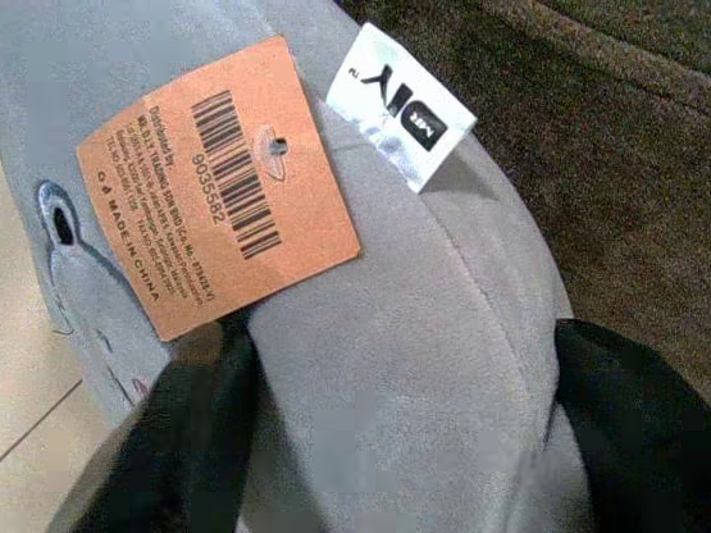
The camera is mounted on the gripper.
Prompt: Which is the smaller physical object here, the white label or the orange tag?
Response: The white label

Prompt: Which direction, right or left, would a robot push the orange tag to get it to the white label?
Response: Right

Prompt: Considering only the image's vertical axis, to reach the orange tag, which way does the white label need to move?
Response: Down

